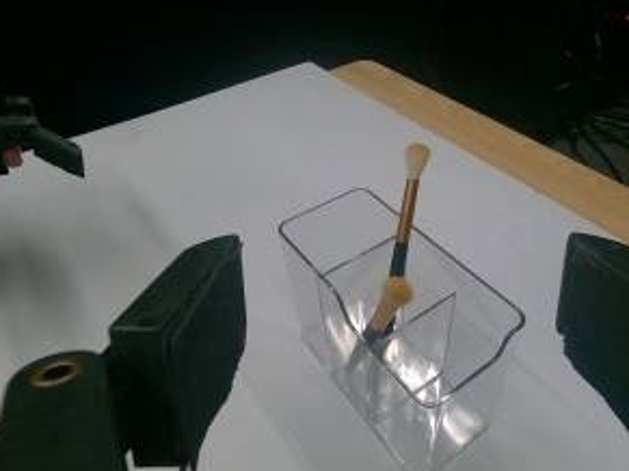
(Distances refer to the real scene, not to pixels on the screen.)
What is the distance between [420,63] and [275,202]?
50.58 inches

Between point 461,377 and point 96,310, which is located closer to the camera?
point 461,377

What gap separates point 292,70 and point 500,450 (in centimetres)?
55.8

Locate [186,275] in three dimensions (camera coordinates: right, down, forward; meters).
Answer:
(-0.021, 0.007, 0.081)

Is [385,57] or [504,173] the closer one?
[504,173]

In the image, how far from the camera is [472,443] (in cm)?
26.3

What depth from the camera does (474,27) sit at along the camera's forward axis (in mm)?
1609

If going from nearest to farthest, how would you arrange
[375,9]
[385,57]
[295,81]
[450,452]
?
[450,452] < [295,81] < [375,9] < [385,57]

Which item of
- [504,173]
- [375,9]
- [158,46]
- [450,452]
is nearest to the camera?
[450,452]

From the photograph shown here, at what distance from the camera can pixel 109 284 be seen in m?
0.392

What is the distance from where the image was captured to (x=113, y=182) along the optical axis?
0.497 meters

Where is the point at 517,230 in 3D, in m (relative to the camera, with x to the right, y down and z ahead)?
(0.174, -0.005, 0.388)

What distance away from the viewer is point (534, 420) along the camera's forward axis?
26.8 cm

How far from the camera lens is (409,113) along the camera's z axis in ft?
1.924

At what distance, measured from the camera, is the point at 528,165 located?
48.4 cm

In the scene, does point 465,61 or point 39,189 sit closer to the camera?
point 39,189

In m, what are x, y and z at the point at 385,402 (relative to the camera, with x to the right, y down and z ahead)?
(0.036, 0.084, 0.232)

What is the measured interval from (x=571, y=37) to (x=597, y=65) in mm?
247

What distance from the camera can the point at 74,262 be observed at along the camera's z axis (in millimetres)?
414

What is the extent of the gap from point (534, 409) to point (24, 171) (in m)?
0.534

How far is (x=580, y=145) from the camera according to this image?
1616 millimetres

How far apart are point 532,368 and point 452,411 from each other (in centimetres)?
11.5

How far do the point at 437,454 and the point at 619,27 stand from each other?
200.8cm
